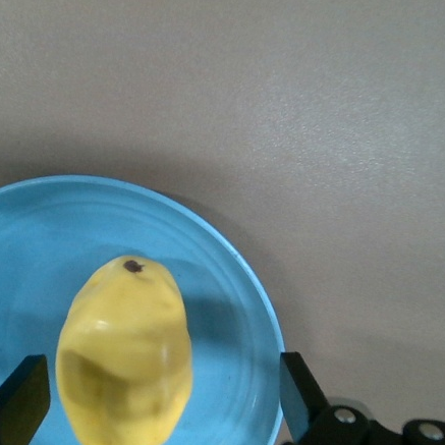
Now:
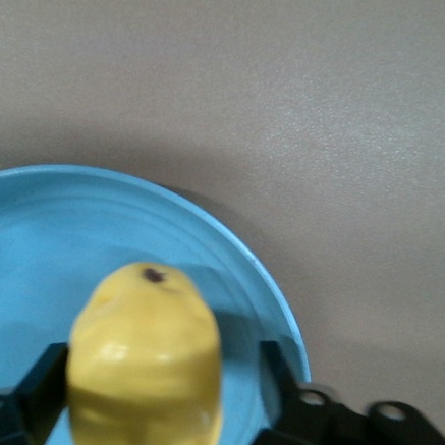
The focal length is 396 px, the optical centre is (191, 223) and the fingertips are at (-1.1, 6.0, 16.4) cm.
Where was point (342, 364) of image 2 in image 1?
[317, 347]
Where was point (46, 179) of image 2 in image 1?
[60, 187]
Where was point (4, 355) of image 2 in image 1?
[23, 340]
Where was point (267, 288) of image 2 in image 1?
[248, 280]
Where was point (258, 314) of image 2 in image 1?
[242, 302]
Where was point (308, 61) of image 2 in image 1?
[283, 87]
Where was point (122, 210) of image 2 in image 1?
[126, 213]
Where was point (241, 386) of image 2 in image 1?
[229, 366]
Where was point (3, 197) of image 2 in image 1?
[24, 202]
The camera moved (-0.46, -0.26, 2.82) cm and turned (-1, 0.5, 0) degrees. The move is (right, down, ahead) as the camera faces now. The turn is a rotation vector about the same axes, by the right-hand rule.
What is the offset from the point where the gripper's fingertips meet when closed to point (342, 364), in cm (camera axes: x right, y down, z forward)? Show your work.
Match in image 1: (317, 347)
Lens distortion: small
With the camera's turn undone = (317, 347) rotated by (1, -0.5, 0) degrees = (313, 339)
Disparity in x = 313 - 342 = -29 px
Pixels from centre = 313 - 191 = 122 px
Depth = (focal length × move right - pixels from centre × move ahead) / disparity = (396 × (-0.46) - 122 × 2.82) / (-29) = (-182.16 - 344.04) / (-29) = -526.2 / (-29) = 18.1 cm
Right of the camera = (x - centre x) × depth / focal length = (342 - 191) × 18.1 / 396 = 6.9 cm
Down from the camera = (y - centre y) × depth / focal length = (364 - 223) × 18.1 / 396 = 6.4 cm
From the fingertips = (right, down, depth) - fingertips = (6.9, 6.4, 18.1) - (-1.1, 6.0, 16.4) = (8.0, 0.4, 1.7) cm
Between the fingers? no
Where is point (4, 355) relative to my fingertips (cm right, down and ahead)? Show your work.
Match in image 1: (23, 340)
Lens distortion: small
With the camera's turn undone = (23, 340) rotated by (1, -0.5, 0) degrees = (20, 333)
Disparity in y = 333 - 355 = -22 px
Pixels from centre = 333 - 223 = 110 px
Depth = (focal length × move down - pixels from centre × move ahead) / disparity = (396 × (-0.26) - 110 × 2.82) / (-22) = (-102.96 - 310.2) / (-22) = -413.16 / (-22) = 18.8 cm
Right of the camera ≈ -9.0 cm
Down from the camera ≈ 6.4 cm
From the fingertips = (right, down, depth) - fingertips = (-9.0, 6.4, 18.8) - (-1.1, 6.0, 16.4) = (-7.9, 0.4, 2.4) cm
Between the fingers? no
